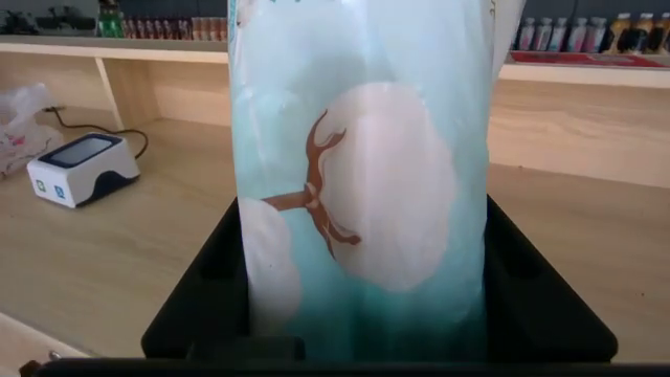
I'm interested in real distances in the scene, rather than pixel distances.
Euclidean distance pixel (182, 91) to pixel (540, 120):
0.712 m
pixel (552, 317) depth:
0.070 m
depth to pixel (182, 91):
0.767 m
camera range to pixel (248, 118):
0.080 m
range pixel (552, 317) to pixel (343, 127):
0.059 m
true distance pixel (248, 118) to pixel (352, 37):
0.030 m
